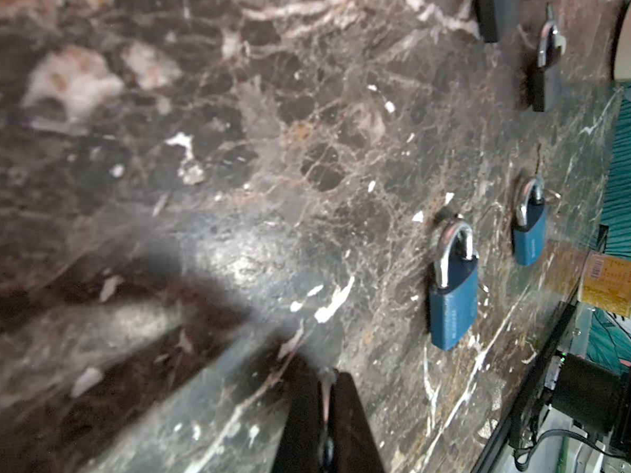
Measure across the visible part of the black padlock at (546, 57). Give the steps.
Real span ≈ 6.5 cm
Edge pixels: (544, 111), (548, 4)
Span in pixels = √((548 - 544)² + (111 - 4)²) = 107 px
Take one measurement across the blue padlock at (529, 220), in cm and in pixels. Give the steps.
Real span ≈ 6.4 cm
Edge pixels: (528, 265), (530, 178)
Span in pixels = √((530 - 528)² + (265 - 178)²) = 87 px
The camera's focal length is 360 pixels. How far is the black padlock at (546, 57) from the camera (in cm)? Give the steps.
Distance = focal length × real span / span in pixels = 360 × 6.5 / 107 = 21.9 cm
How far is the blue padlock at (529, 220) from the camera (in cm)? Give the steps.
Distance = focal length × real span / span in pixels = 360 × 6.4 / 87 = 26.5 cm
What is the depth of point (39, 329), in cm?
7.1
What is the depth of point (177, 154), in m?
0.083
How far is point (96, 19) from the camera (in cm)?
6.8
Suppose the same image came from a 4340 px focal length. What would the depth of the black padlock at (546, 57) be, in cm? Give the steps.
Distance = focal length × real span / span in pixels = 4340 × 6.5 / 107 = 263.6 cm
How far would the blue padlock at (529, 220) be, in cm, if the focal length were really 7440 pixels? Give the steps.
Distance = focal length × real span / span in pixels = 7440 × 6.4 / 87 = 547.3 cm
